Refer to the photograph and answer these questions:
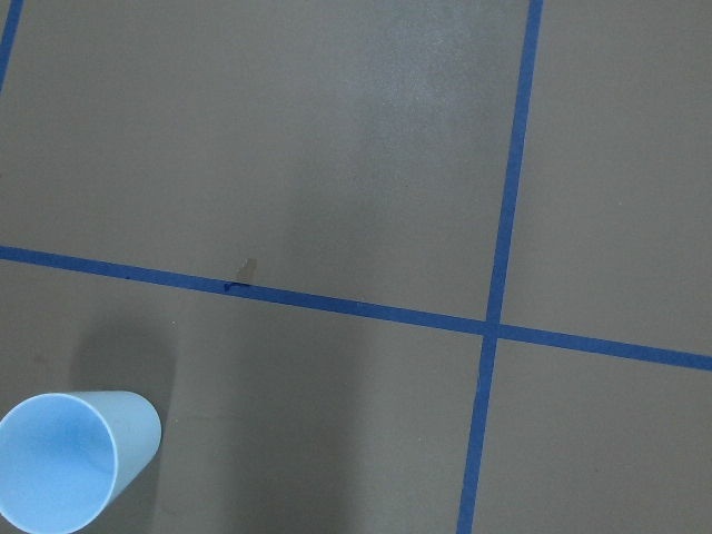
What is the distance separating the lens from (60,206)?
0.383 m

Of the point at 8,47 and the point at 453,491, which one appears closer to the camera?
the point at 453,491

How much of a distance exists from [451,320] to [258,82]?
0.227 m

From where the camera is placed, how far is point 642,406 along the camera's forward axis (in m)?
0.354

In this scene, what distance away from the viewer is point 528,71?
0.379 meters

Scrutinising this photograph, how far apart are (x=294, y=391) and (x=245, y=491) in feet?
0.252

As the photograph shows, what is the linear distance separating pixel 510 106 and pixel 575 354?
185 mm

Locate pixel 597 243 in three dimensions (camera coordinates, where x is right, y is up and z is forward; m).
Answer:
(0.172, 0.016, 0.366)

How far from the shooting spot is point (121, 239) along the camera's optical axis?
37.9 centimetres

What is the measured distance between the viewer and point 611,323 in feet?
1.182

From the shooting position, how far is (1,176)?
38.7cm

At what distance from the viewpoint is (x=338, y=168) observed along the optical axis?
37.7 centimetres

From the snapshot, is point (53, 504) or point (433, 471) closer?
point (53, 504)

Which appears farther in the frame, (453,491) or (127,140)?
(127,140)

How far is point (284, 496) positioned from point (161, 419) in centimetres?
10.2

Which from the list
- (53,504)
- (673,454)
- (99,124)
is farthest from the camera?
(99,124)

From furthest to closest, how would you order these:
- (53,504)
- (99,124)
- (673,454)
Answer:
1. (99,124)
2. (673,454)
3. (53,504)

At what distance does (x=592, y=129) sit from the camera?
1.224ft

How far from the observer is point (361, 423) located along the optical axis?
0.360 m

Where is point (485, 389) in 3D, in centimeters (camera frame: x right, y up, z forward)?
(9.1, -8.7, 35.9)

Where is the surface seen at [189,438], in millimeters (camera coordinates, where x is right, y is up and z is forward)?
(-118, -123, 363)

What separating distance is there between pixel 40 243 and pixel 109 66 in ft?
0.472

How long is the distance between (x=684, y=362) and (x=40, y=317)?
46.1 cm
